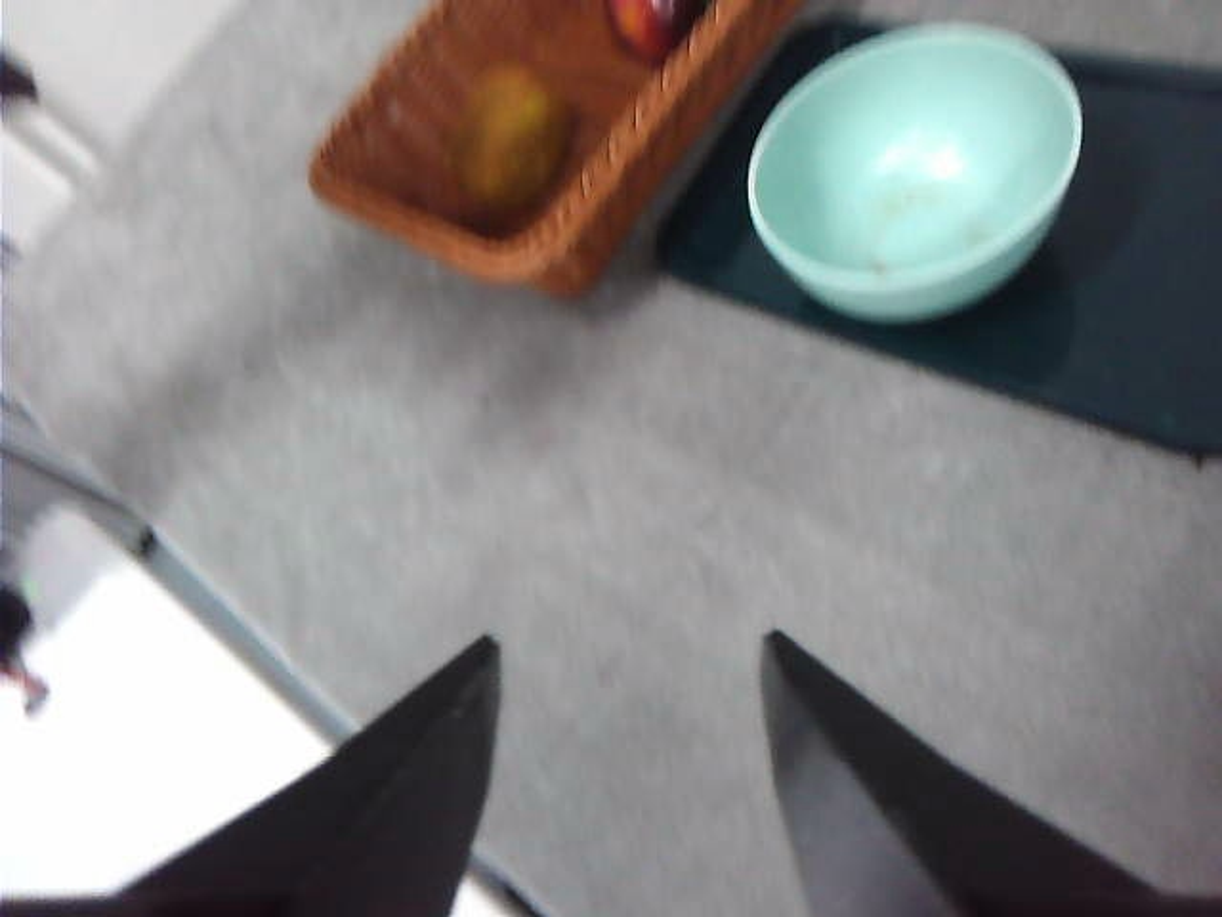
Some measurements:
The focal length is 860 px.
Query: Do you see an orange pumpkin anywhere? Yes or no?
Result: no
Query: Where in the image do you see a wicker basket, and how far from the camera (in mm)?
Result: x=575, y=209, 377 mm
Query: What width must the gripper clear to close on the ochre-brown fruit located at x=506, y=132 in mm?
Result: Close to 54 mm.
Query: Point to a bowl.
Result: x=913, y=169
